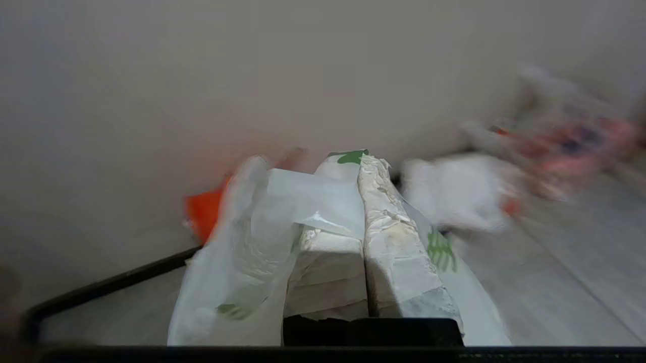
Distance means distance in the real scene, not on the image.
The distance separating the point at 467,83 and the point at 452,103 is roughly 5.7 centimetres.
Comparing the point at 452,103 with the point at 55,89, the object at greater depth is the point at 452,103.
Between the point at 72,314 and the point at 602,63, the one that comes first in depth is the point at 72,314.
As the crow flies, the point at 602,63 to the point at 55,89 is 127.1 centimetres.
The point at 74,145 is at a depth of 56.1 centimetres.
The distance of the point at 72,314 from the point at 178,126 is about 56.6 centimetres.
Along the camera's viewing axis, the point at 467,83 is 81.0 centimetres out.
